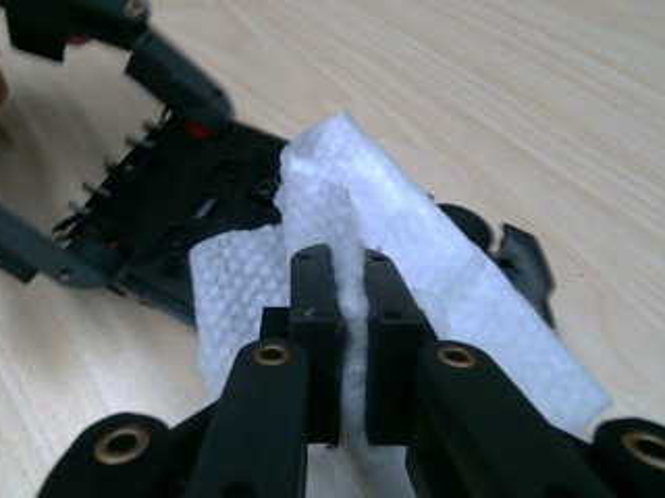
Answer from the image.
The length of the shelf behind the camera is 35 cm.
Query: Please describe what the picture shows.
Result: A black gripper holds a white, textured wipe in front of a black mechanical device that rests on a light wooden surface.
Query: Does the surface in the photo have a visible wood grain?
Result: Yes, the surface has a visible wood grain.
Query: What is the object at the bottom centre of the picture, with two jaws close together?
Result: It is a black gripper with brass-coloured rings set into its parts.
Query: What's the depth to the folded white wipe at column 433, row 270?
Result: 10.1 cm.
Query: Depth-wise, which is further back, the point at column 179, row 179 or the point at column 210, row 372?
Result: The point at column 179, row 179.
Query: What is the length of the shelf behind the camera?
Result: The shelf behind the camera is 35 cm long.
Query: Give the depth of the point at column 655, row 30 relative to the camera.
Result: 24.6 cm.
